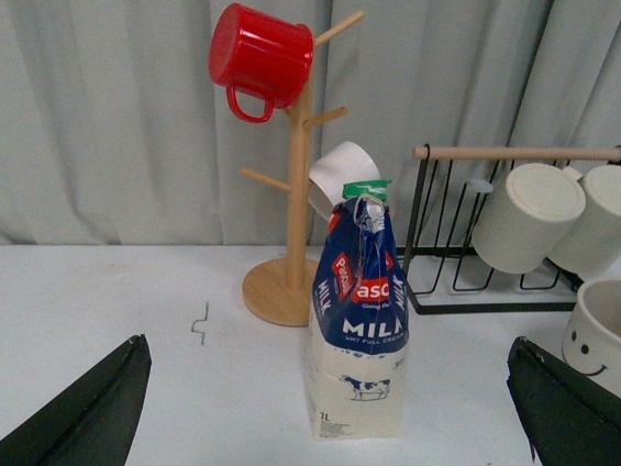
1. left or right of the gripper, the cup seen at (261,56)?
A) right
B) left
B) left
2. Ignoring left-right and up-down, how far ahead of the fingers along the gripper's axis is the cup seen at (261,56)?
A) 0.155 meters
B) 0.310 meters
B) 0.310 meters
